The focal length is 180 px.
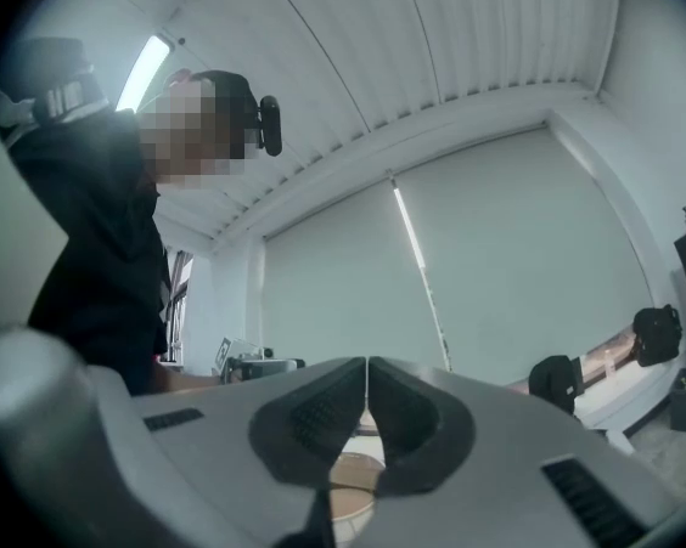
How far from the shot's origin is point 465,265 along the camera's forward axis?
3.586ft

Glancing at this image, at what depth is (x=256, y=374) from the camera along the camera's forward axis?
0.26m

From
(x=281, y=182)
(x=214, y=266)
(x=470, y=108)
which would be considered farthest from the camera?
(x=214, y=266)

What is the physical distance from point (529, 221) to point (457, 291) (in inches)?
29.90

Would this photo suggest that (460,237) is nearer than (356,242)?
Yes

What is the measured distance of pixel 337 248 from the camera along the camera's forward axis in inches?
67.33

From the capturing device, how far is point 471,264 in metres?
1.07

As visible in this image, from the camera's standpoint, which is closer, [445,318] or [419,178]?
[445,318]

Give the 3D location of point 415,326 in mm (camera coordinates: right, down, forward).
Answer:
(485, 363, 1178)

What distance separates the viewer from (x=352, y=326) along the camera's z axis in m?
1.43

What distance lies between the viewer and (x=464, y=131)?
1183 mm

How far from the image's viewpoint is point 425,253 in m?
1.27

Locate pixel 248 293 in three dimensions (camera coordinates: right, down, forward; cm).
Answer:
(-104.2, 21.8, 197.6)

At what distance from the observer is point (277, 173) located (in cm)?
184.2

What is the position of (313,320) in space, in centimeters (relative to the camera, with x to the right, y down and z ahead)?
(-26.9, 41.2, 164.3)

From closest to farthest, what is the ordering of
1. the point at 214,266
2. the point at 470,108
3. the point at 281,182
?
the point at 470,108 → the point at 281,182 → the point at 214,266

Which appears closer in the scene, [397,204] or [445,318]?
[445,318]

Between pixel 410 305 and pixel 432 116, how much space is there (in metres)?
1.68

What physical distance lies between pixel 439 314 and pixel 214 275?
9.552ft

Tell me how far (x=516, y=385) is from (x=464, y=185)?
4.972 ft

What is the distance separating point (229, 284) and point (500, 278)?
2755 millimetres

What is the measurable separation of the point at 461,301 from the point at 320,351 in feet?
3.83

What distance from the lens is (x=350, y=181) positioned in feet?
5.69
